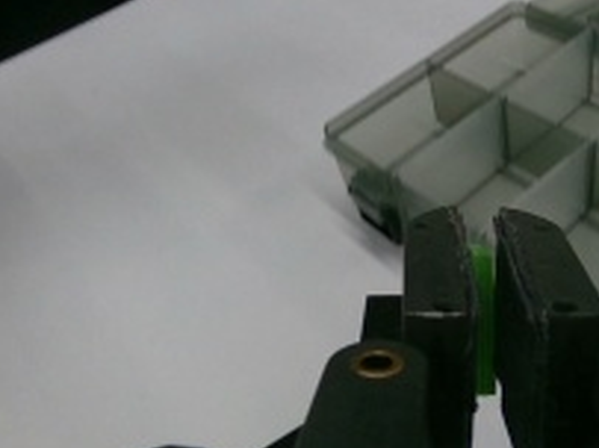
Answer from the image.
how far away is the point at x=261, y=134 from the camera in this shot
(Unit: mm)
368 mm.

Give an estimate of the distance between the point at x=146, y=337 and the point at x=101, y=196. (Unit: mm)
The distance is about 110 mm.

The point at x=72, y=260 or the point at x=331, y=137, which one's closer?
That would be the point at x=331, y=137.

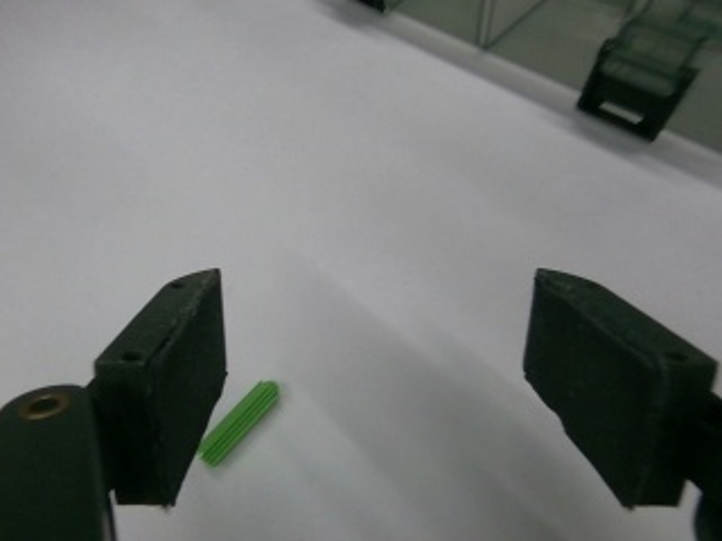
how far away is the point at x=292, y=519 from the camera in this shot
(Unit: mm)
113 mm.

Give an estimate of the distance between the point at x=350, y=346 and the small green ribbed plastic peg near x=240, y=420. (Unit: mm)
The distance is about 35 mm.

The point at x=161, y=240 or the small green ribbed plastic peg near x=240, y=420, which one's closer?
That would be the small green ribbed plastic peg near x=240, y=420.

